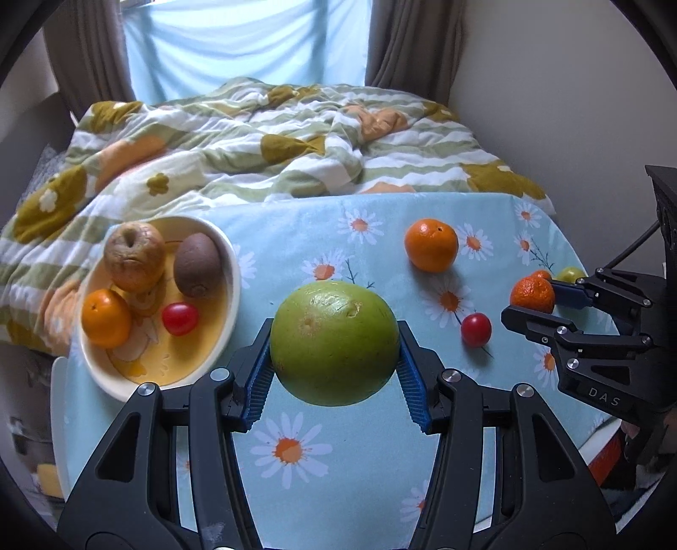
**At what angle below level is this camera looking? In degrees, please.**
59

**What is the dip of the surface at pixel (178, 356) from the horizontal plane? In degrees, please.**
1

